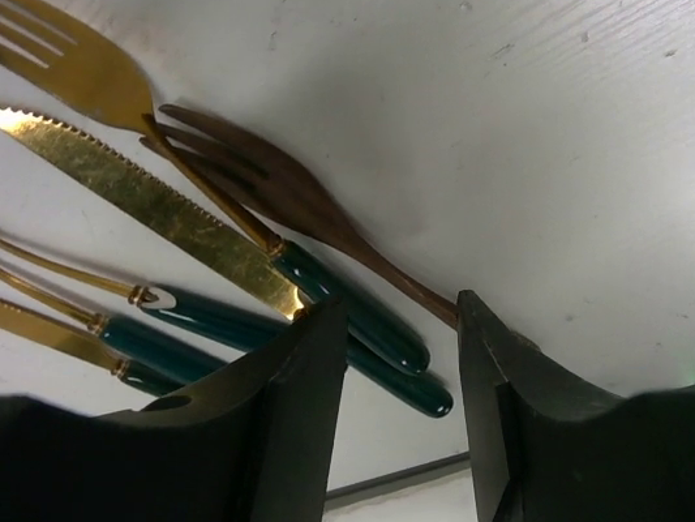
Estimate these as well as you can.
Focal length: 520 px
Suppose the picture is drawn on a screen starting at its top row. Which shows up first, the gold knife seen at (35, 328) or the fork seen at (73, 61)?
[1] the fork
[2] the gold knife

[1] the fork

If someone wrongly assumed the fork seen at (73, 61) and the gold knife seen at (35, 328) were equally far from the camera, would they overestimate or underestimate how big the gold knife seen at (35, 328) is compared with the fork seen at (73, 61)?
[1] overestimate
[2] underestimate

[2] underestimate

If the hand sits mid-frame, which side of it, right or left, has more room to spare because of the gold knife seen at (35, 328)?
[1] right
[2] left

[1] right

